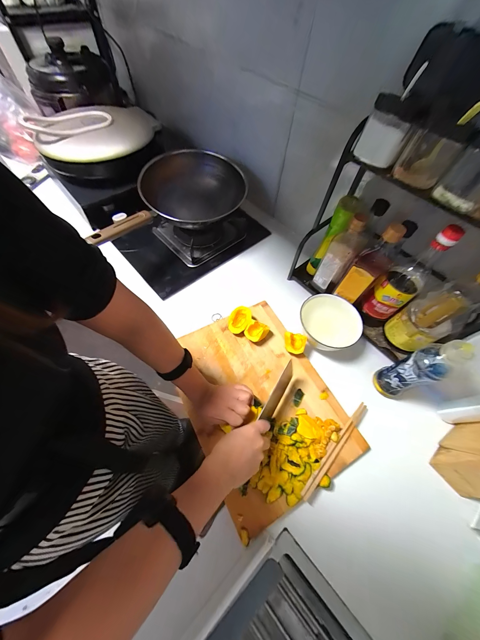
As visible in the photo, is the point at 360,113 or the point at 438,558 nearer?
the point at 438,558

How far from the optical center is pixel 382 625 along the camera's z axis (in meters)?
0.422

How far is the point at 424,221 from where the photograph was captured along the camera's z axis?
1.769ft

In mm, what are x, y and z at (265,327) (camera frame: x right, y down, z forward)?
(64, 19, 581)

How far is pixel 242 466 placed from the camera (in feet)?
1.112

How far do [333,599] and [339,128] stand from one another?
1.046 metres

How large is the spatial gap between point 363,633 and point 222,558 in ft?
0.801

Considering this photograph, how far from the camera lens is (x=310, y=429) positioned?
483 millimetres

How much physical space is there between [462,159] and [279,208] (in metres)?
0.648

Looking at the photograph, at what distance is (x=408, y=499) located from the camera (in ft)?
1.749

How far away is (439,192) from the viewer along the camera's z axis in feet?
1.243

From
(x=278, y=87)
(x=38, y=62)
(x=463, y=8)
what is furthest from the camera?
(x=38, y=62)

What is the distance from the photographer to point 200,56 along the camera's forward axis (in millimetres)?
772

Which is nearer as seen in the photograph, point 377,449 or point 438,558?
point 438,558

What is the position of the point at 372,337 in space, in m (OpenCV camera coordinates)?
(0.354, 0.046, 0.625)

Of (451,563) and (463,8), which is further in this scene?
(451,563)

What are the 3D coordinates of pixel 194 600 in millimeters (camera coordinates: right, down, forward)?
(-69, 429, 358)

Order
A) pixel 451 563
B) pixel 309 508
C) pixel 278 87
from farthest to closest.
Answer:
pixel 309 508, pixel 278 87, pixel 451 563

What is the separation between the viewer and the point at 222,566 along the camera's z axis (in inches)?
14.97

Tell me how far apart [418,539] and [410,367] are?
1.189ft

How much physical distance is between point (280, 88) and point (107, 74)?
69.9 cm

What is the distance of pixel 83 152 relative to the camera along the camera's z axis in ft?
2.299

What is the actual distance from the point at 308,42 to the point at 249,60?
0.246 meters
